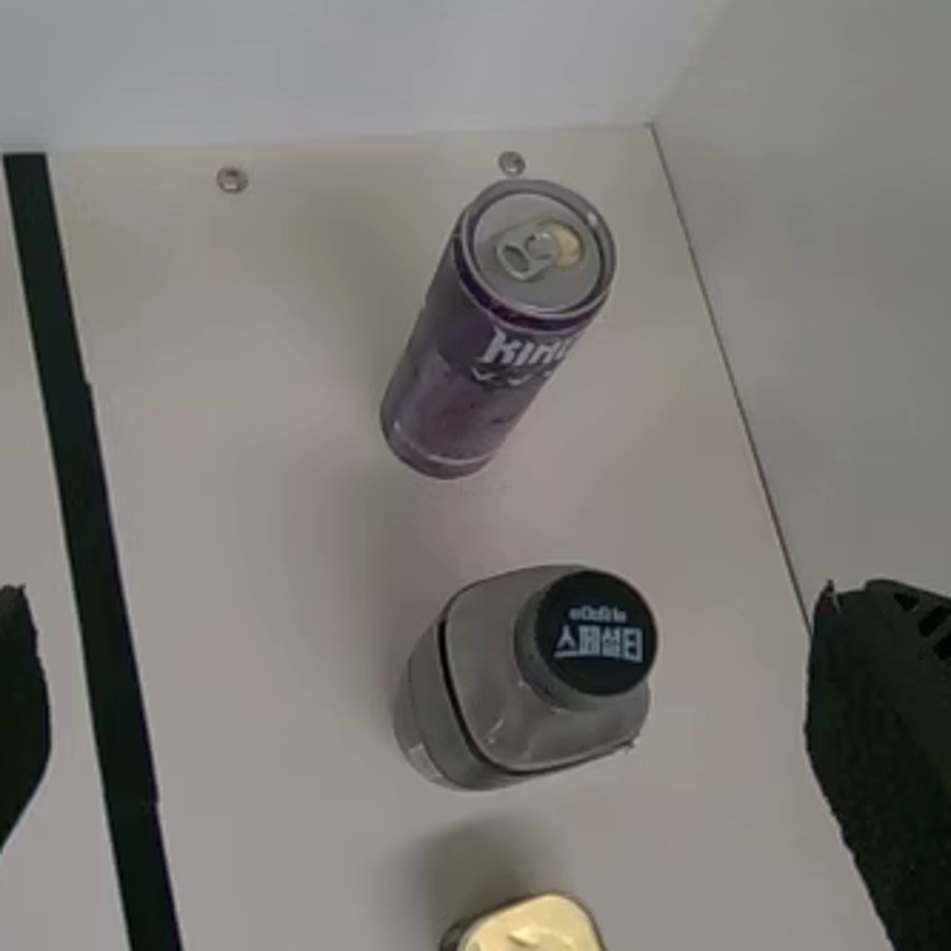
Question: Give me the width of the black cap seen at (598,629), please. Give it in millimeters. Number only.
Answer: 37

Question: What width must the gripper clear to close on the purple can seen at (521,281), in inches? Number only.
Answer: 2.0

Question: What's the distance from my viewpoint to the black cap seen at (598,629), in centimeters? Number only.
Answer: 32.7

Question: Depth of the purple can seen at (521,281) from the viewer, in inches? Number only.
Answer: 14.7

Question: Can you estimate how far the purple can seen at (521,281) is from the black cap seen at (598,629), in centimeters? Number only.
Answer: 12.3

